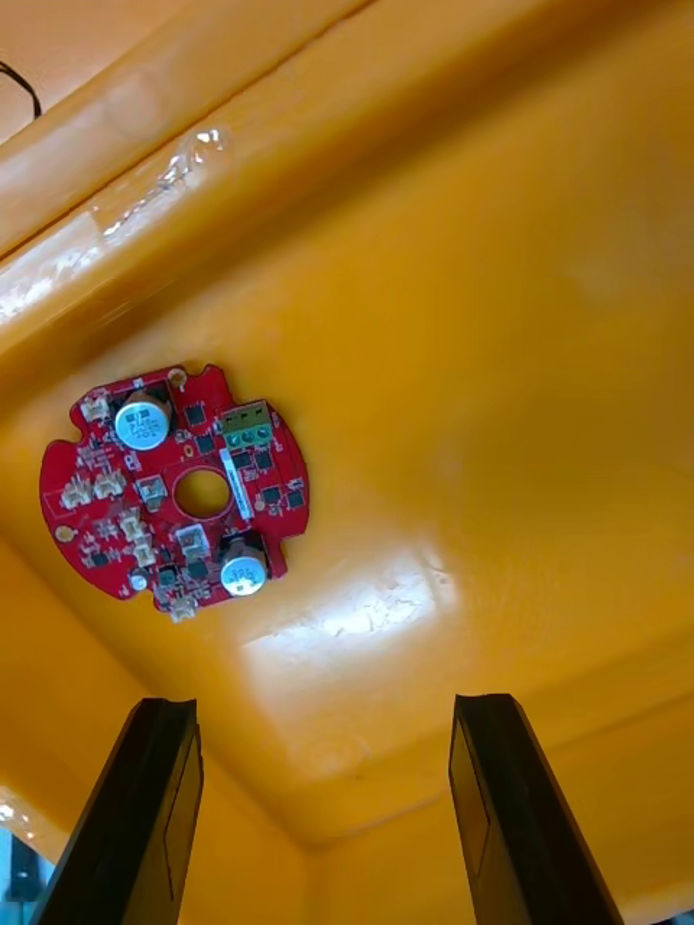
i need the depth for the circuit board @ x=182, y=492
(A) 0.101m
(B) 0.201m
(B)
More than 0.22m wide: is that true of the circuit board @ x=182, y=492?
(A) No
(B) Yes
(A)
